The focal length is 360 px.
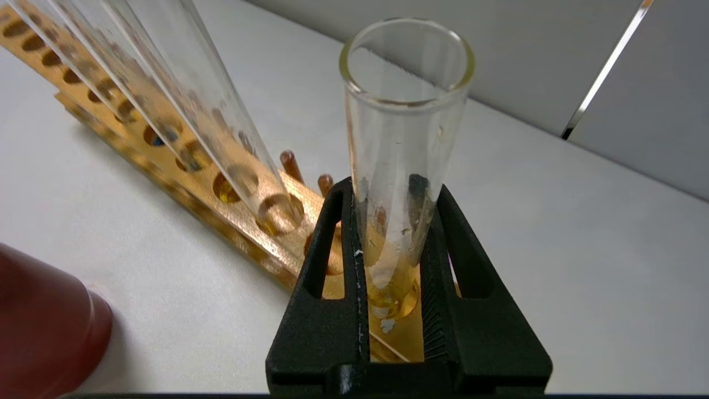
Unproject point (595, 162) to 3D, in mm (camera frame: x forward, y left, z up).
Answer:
(272, -181, 31)

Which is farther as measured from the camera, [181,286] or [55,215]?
[55,215]

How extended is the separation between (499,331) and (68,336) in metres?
0.221

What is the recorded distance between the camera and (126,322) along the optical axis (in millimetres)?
231

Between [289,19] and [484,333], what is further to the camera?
[289,19]

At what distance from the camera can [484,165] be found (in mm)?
276

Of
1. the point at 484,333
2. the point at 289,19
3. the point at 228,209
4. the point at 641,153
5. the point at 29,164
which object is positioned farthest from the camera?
the point at 289,19

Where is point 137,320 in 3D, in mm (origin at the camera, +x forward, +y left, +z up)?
(231, 142, -75)

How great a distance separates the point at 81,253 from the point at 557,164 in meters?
0.359

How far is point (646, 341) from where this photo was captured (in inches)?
8.11

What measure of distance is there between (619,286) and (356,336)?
216mm

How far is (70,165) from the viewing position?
0.305 m

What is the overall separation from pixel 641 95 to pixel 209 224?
299 millimetres

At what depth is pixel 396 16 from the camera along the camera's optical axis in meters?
0.302

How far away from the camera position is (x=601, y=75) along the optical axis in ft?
0.763

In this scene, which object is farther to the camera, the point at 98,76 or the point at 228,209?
the point at 98,76

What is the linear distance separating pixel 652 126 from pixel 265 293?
0.276m

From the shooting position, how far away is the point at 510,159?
0.912 feet

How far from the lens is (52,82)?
8.89 inches

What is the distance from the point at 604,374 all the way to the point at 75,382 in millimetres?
300

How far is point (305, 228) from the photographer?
0.159m

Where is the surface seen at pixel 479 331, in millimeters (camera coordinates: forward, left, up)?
(82, -28, -29)

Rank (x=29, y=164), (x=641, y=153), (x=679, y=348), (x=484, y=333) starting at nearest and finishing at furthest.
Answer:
1. (x=484, y=333)
2. (x=679, y=348)
3. (x=641, y=153)
4. (x=29, y=164)
